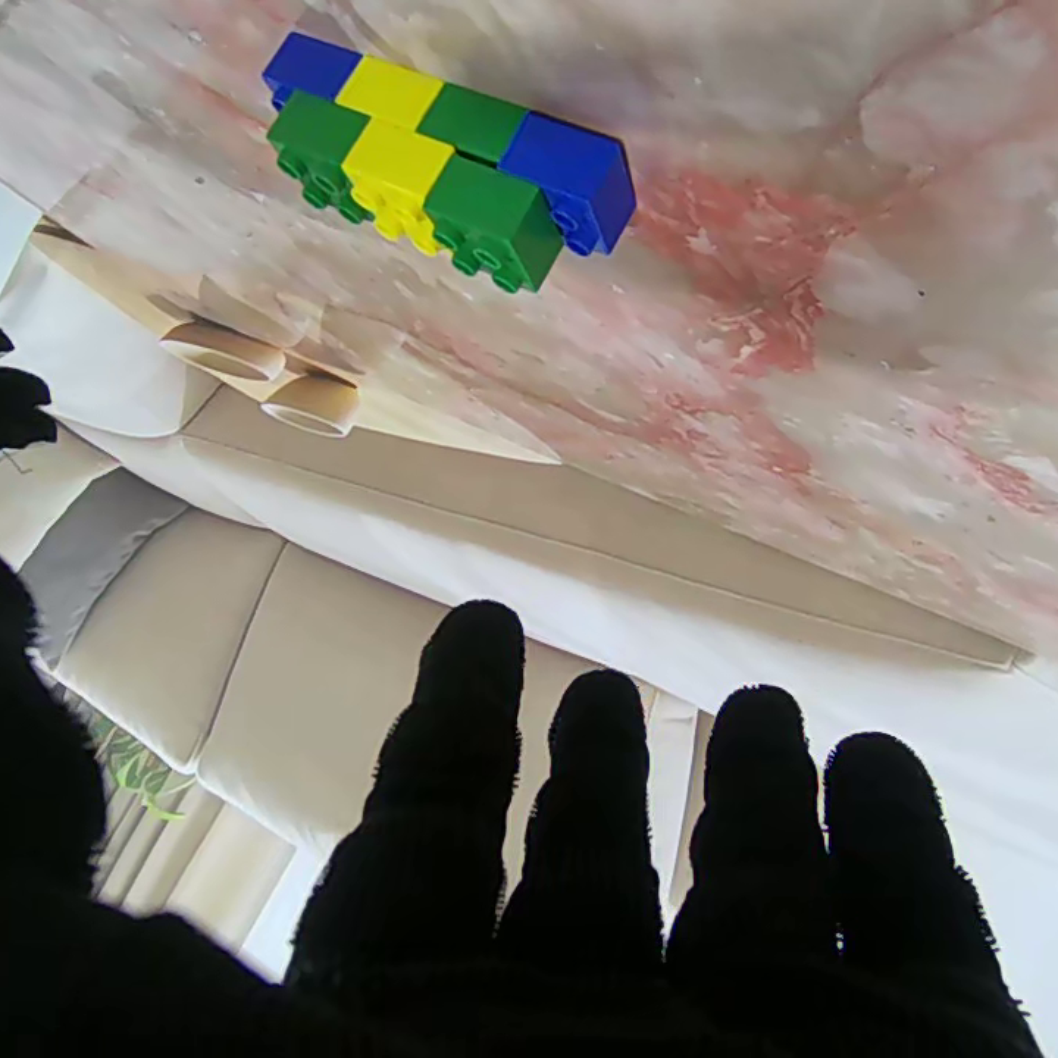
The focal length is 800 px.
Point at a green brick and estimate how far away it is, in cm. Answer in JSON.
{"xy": [490, 210], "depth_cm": 22.7}
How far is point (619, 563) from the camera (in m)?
0.597
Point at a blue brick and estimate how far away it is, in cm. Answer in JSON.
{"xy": [562, 156], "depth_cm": 22.5}
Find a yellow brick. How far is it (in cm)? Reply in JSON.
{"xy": [398, 159], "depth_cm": 23.8}
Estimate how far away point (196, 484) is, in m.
0.791
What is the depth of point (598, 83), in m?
0.207
